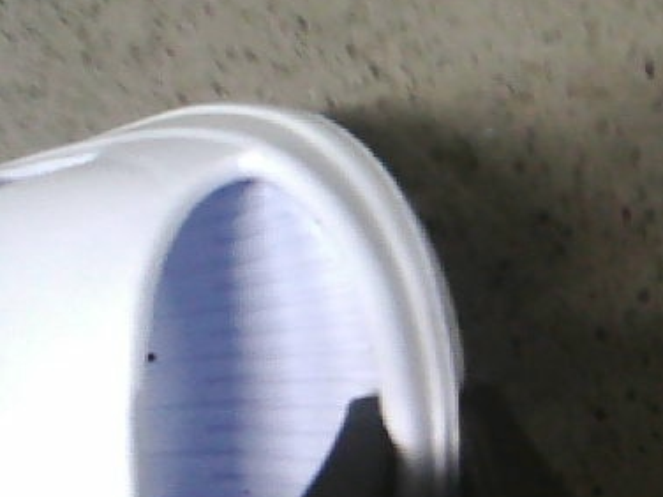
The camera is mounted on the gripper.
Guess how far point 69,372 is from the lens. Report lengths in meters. Roughly 0.145 m.
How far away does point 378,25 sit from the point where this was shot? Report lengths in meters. Looks like 0.210 m.
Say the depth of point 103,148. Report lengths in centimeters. It's roughly 17.2 cm from the lens.
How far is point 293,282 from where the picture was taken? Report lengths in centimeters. 14.4 cm from the camera.
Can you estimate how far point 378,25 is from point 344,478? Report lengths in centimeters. 14.2 cm or so.
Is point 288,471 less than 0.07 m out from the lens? No
